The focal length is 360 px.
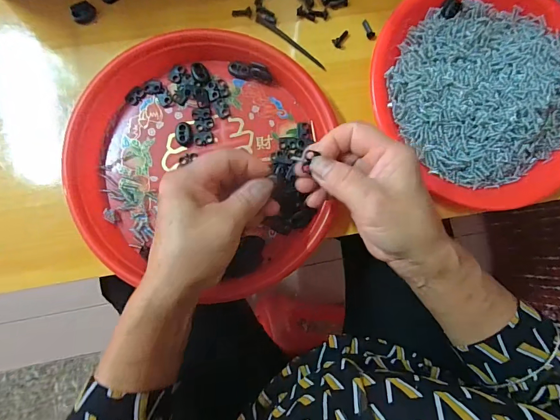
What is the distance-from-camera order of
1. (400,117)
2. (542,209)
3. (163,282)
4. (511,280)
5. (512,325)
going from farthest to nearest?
(511,280), (542,209), (400,117), (512,325), (163,282)

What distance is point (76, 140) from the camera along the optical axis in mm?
324

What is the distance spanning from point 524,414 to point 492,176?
21.0 centimetres

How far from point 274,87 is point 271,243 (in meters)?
0.151

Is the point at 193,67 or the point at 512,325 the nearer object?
the point at 512,325

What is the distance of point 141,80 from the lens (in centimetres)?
35.1

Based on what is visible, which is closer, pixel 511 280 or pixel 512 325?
pixel 512 325

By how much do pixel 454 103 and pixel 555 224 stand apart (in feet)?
1.751

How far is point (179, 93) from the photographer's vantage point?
0.349 m

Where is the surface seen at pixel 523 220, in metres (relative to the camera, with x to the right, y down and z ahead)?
(0.526, 0.022, 0.735)

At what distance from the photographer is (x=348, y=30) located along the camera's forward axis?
1.167 ft

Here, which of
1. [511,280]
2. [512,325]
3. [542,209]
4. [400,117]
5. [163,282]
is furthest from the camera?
[511,280]

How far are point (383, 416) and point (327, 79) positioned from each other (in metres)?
0.294

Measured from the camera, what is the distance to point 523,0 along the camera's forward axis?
1.137ft

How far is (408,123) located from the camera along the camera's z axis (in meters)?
0.332

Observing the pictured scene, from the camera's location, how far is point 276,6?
1.171ft

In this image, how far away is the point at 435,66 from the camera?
0.332 metres

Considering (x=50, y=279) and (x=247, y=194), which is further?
(x=50, y=279)

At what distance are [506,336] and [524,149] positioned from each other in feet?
0.590

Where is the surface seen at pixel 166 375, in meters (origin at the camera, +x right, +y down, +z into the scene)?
(-0.080, 0.117, 0.263)

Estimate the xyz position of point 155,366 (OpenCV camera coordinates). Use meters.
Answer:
(-0.085, 0.107, 0.254)

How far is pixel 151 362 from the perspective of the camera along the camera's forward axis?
0.823 feet

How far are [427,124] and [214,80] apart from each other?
0.207 m
